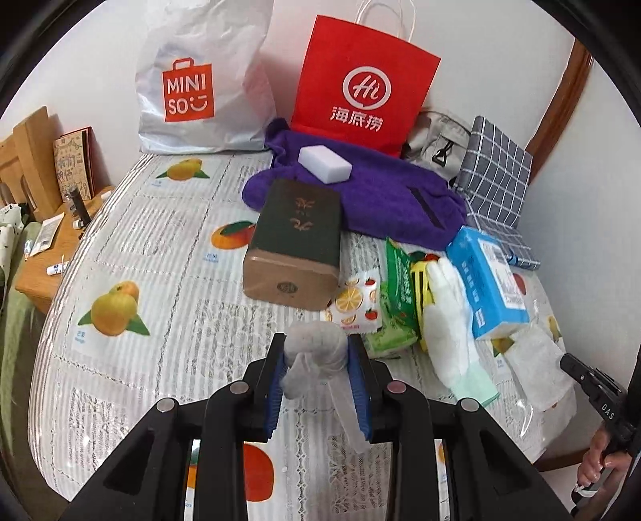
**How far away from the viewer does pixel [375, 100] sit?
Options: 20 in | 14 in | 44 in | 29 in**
14 in

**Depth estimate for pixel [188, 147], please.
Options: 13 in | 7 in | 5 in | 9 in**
13 in

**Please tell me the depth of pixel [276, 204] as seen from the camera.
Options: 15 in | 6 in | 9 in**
9 in

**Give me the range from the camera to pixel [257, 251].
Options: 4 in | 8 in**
8 in

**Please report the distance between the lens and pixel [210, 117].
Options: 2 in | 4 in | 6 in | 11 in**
11 in

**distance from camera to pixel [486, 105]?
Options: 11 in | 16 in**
16 in

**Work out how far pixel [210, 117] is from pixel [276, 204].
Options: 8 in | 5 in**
8 in

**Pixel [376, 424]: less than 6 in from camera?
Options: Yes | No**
Yes

